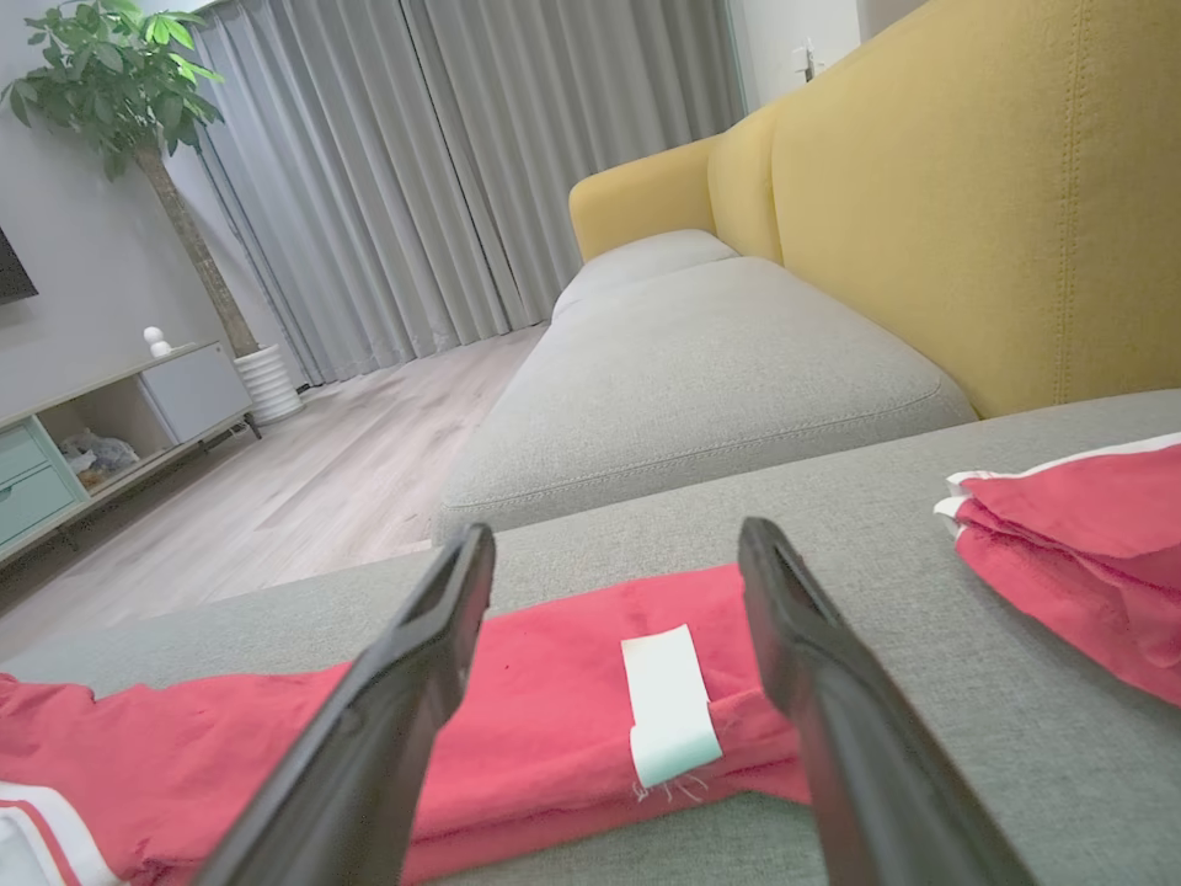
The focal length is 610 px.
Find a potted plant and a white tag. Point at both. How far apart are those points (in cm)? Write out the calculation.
Potted plant: pixel (112, 84), depth ≈ 244.3 cm
White tag: pixel (675, 746), depth ≈ 18.0 cm
Difference in the image plane ≈ 277.0 cm
Depth difference = 244.3 − 18.0 = 226.3 cm
Total distance = √(difference in the image plane² + depth difference²) = √(277.0² + 226.3²) = 357.7 cm
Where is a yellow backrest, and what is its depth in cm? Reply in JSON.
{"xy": [1085, 176], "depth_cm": 43.1}
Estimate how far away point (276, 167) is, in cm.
336.3
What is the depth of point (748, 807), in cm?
19.2
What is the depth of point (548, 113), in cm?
318.0
